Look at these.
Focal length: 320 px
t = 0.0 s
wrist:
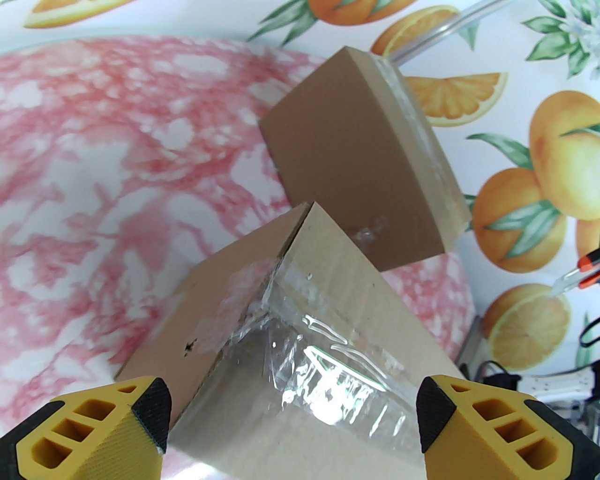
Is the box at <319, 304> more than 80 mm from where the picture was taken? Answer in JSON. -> {"answer": true}
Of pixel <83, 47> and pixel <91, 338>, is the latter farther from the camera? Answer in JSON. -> {"answer": false}
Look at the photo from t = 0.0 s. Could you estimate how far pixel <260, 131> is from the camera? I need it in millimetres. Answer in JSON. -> {"answer_mm": 393}
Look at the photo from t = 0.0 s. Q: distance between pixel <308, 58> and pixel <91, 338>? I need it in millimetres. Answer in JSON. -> {"answer_mm": 581}
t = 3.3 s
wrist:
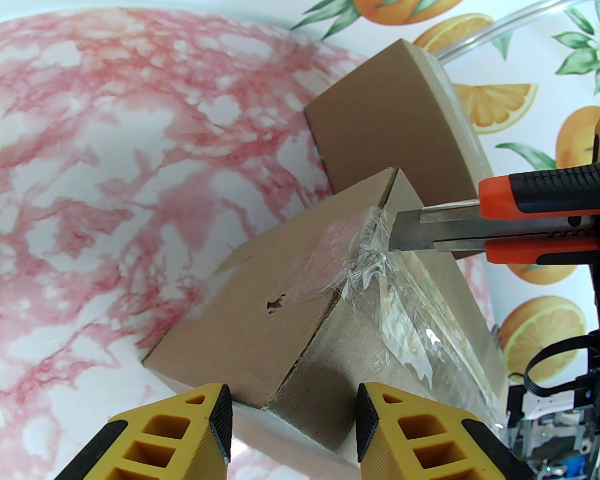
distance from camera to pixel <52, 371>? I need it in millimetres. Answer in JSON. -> {"answer_mm": 150}
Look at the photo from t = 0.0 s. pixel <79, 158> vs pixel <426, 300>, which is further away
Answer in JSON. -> {"answer": "pixel <426, 300>"}
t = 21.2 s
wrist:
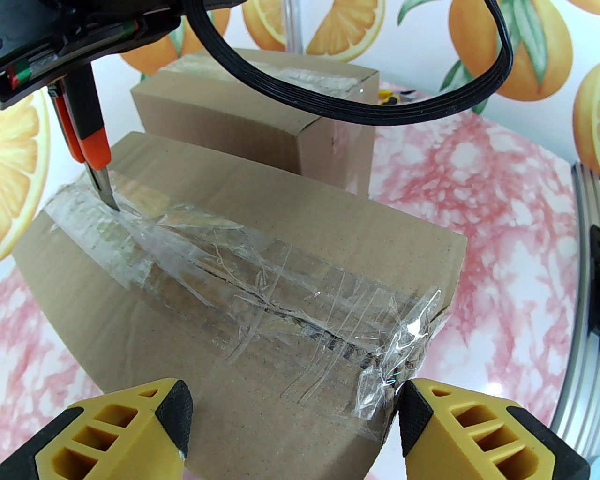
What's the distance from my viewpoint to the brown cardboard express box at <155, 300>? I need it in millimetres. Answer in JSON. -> {"answer_mm": 122}
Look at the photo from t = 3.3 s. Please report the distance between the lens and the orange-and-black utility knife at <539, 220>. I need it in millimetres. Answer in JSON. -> {"answer_mm": 72}
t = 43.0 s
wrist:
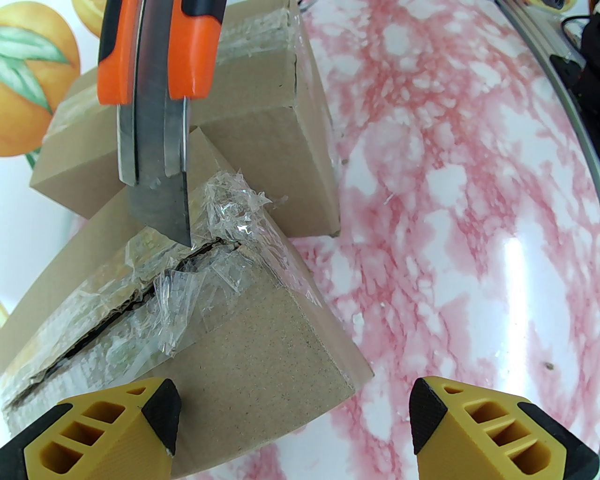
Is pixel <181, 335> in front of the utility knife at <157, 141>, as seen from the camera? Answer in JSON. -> {"answer": false}
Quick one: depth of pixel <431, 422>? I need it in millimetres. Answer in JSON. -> {"answer_mm": 73}
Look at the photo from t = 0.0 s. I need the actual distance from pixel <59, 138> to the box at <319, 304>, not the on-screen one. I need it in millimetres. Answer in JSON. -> {"answer_mm": 276}
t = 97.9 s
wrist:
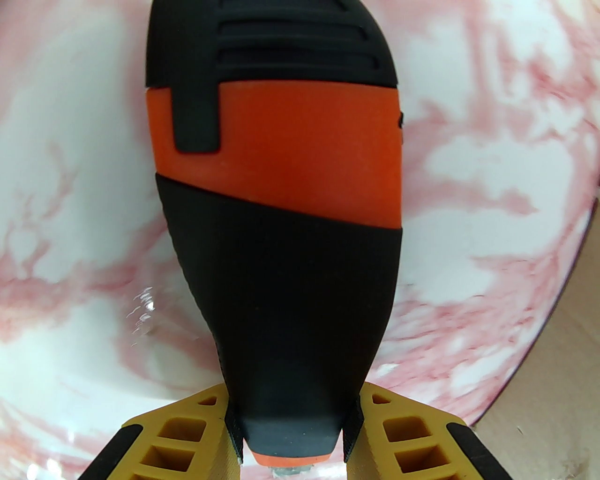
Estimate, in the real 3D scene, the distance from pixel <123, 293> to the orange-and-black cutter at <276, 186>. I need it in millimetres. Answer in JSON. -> {"answer_mm": 53}
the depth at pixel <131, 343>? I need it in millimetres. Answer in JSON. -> {"answer_mm": 78}
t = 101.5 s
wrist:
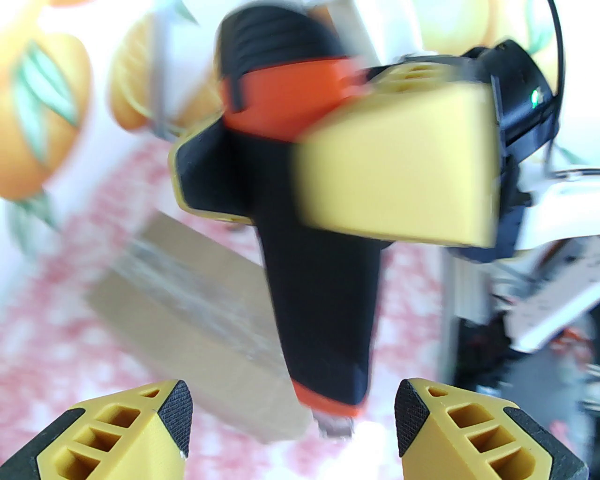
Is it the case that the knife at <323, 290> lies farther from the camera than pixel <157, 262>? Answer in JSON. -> {"answer": false}
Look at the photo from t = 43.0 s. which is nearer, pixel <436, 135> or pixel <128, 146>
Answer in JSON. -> {"answer": "pixel <128, 146>"}
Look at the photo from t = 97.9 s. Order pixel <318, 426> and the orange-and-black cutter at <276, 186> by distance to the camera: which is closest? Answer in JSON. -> {"answer": "orange-and-black cutter at <276, 186>"}
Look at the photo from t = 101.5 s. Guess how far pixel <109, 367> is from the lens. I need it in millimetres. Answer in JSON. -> {"answer_mm": 346}
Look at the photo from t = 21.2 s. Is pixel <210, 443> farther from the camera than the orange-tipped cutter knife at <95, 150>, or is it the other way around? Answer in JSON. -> {"answer": "orange-tipped cutter knife at <95, 150>"}
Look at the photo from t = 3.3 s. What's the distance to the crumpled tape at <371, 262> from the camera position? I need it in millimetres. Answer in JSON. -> {"answer_mm": 110}
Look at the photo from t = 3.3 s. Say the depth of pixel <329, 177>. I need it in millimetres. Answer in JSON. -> {"answer_mm": 371}
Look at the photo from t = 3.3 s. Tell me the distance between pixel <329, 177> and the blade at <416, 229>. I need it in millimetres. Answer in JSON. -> {"answer_mm": 272}
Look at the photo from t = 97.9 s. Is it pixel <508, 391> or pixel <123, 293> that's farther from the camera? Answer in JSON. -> {"answer": "pixel <508, 391>"}
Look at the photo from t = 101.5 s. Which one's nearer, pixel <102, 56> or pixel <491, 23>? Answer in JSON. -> {"answer": "pixel <491, 23>"}
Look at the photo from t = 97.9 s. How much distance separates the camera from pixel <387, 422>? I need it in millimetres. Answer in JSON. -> {"answer_mm": 67}
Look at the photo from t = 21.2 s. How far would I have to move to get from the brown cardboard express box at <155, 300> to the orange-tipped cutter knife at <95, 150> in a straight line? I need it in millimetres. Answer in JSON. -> {"answer_mm": 71}
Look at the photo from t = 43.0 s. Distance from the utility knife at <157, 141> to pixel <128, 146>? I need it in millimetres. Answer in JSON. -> {"answer_mm": 9}
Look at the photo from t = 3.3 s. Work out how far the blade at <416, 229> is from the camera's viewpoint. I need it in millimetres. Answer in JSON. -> {"answer_mm": 108}
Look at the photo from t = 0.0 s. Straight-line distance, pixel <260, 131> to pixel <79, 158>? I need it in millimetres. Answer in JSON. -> {"answer_mm": 233}
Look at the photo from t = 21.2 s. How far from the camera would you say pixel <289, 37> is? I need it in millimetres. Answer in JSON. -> {"answer_mm": 671}
